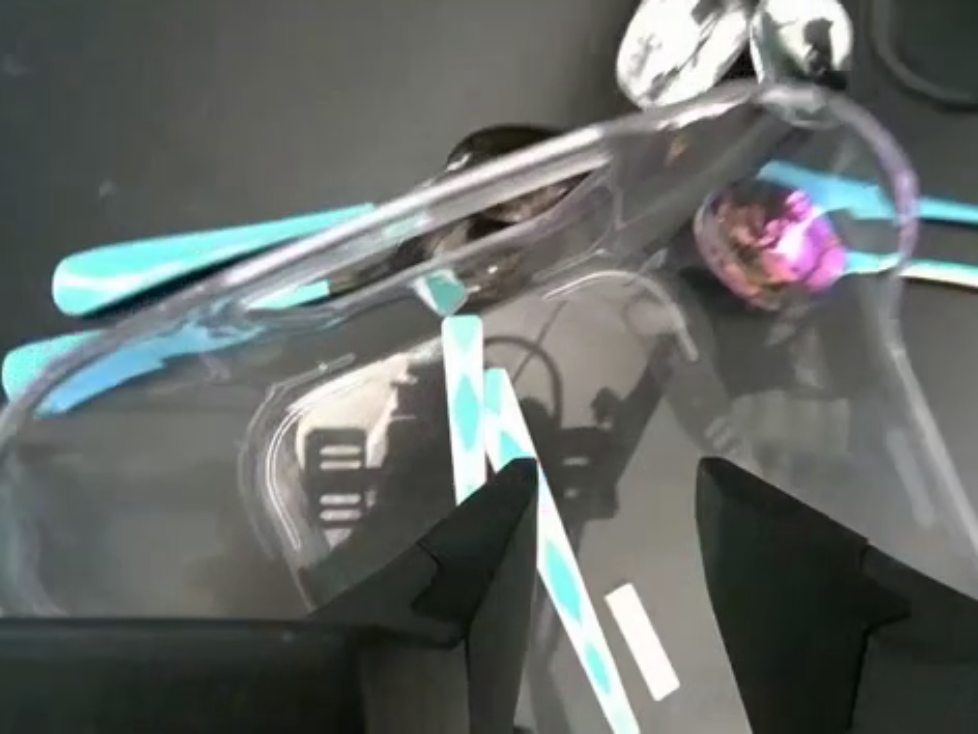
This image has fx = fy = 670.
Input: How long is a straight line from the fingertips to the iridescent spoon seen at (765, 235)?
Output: approximately 13.2 cm
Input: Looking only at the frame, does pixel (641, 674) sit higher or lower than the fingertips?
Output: lower
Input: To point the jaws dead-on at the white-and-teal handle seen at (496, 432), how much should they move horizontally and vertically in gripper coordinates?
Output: 2.8 cm left and 3.3 cm down
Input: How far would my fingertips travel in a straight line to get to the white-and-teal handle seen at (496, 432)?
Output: approximately 9.9 cm
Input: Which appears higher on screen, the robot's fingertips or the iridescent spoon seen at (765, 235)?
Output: the iridescent spoon seen at (765, 235)
